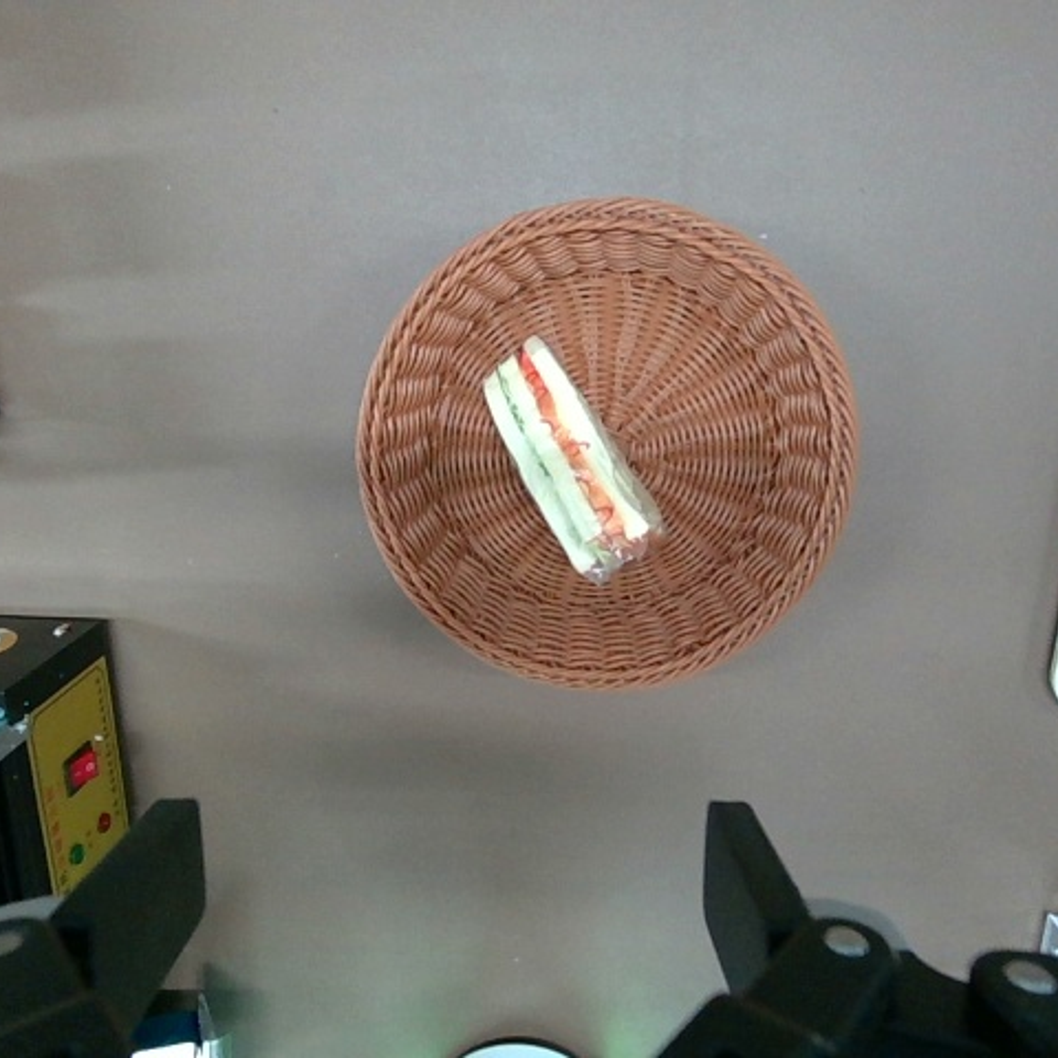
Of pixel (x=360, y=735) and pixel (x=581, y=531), pixel (x=360, y=735) is lower.
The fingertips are 41.3 centimeters off the work surface.
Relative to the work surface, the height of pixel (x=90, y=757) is 4.9 centimeters.
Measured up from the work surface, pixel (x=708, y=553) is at 1.6 centimeters.
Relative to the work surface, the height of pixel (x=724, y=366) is 1.6 centimeters.
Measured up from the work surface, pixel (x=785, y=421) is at 2.1 centimeters.
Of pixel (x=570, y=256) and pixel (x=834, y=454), pixel (x=570, y=256) is lower.
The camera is 55.5 centimeters above the work surface.
